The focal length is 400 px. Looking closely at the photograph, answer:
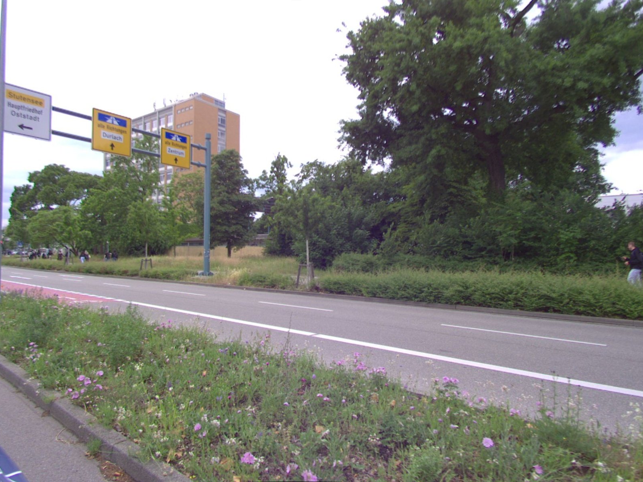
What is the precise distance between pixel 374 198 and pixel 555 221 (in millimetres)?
21085

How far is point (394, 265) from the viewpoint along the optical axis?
20728mm

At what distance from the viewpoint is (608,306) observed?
994 centimetres

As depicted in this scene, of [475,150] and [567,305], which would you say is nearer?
[567,305]

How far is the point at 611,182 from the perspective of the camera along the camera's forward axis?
33419 millimetres

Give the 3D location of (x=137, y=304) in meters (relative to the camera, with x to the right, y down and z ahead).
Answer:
(-5.39, 1.81, 11.45)

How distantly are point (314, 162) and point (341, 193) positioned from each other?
4.15 metres

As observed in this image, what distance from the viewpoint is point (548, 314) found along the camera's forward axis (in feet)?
34.2

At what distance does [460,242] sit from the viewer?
19.1 metres

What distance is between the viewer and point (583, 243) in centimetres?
1681

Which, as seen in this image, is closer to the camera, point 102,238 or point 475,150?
point 475,150

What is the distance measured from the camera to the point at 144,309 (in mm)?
10291

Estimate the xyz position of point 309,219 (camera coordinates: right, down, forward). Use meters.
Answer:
(-0.51, -0.88, 16.41)

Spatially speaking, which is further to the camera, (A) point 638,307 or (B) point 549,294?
(B) point 549,294

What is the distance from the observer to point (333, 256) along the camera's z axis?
1077 inches

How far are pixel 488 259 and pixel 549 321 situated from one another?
8.35 meters

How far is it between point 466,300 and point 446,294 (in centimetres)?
57

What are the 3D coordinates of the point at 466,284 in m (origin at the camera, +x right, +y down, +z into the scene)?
(4.25, 1.24, 12.05)

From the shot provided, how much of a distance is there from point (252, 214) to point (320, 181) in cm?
1220

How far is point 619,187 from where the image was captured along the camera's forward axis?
3327 cm

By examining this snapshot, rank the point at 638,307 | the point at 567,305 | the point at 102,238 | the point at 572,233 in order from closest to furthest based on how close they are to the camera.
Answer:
the point at 638,307 < the point at 567,305 < the point at 572,233 < the point at 102,238

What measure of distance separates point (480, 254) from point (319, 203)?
7.86 metres

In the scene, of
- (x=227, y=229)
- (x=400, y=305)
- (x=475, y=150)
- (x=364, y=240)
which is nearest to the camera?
(x=400, y=305)
